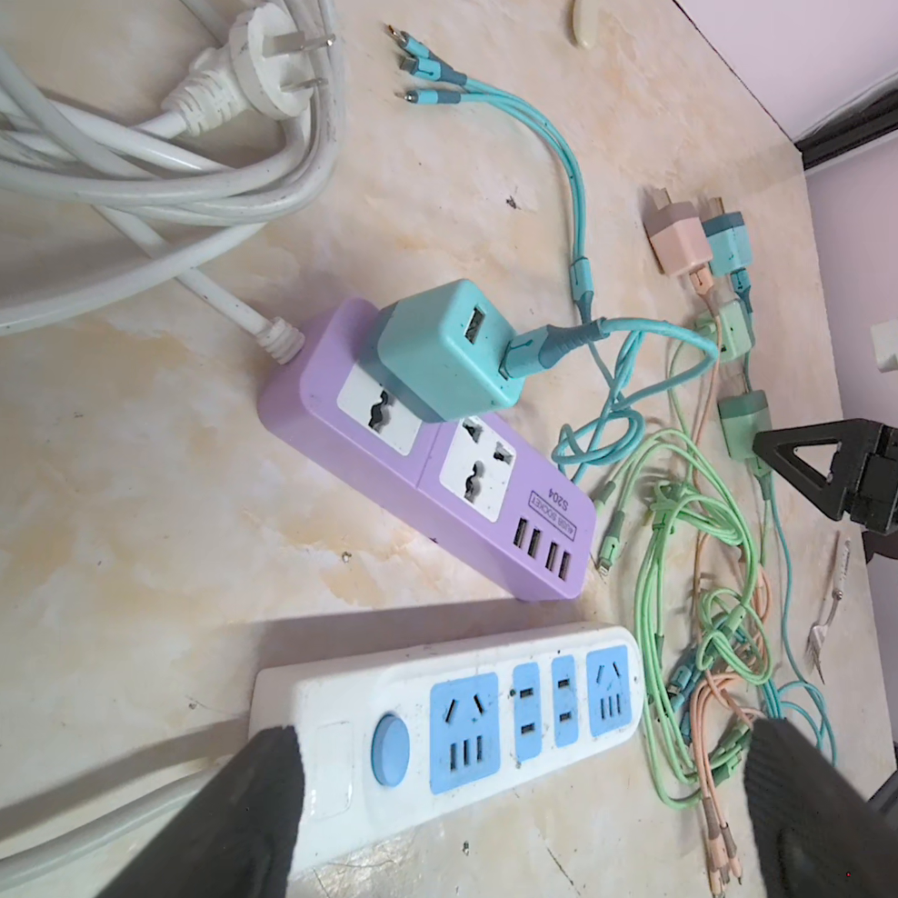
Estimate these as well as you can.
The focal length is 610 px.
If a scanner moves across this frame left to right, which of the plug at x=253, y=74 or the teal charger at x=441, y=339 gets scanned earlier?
The plug.
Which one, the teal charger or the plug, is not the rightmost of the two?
The plug.
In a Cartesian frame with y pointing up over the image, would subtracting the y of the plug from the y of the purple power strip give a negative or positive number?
Negative.
